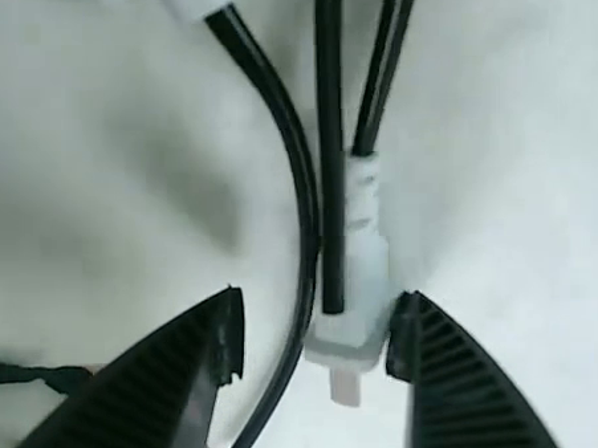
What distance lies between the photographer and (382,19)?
9.3cm

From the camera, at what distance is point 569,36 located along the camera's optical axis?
9.3 centimetres

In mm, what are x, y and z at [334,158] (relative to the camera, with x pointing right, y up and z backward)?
(6, 11, -105)

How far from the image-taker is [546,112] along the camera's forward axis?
0.100m

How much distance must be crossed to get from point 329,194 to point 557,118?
40mm

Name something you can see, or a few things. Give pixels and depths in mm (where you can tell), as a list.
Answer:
- small white plug (359, 264): 115 mm
- black cable (300, 182)

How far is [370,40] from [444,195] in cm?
3.2

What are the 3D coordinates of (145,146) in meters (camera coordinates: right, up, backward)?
(-0.029, 0.015, -0.113)

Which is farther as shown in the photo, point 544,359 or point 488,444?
point 544,359

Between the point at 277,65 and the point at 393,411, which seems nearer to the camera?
the point at 277,65

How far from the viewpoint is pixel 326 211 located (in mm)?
111

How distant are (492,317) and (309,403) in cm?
5.1

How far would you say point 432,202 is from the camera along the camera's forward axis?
11.2cm

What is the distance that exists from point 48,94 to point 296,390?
0.286 ft

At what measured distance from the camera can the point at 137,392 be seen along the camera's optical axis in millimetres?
98

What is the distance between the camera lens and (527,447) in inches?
3.29

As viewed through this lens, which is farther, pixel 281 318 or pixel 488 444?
pixel 281 318

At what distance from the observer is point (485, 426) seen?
8.8 cm
